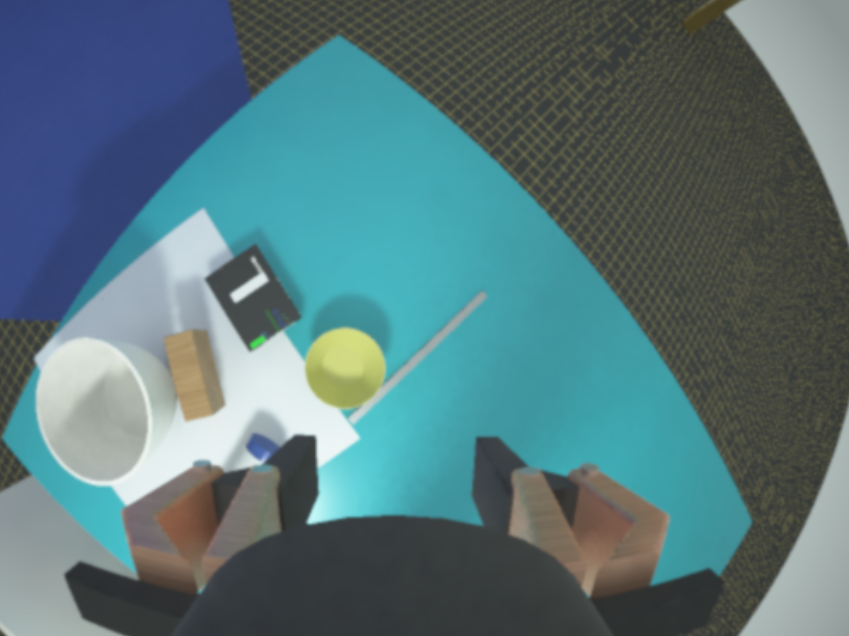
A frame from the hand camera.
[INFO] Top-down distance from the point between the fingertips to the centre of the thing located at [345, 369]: 5mm
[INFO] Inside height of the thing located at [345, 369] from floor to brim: 37mm
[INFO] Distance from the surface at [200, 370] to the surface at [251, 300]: 98mm
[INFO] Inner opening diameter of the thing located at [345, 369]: 86mm
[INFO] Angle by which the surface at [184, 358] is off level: 0 degrees
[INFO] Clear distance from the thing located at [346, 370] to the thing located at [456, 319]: 19mm
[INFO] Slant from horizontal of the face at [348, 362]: 0 degrees
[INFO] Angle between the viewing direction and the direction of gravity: 15 degrees
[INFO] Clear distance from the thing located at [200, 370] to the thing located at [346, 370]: 105mm
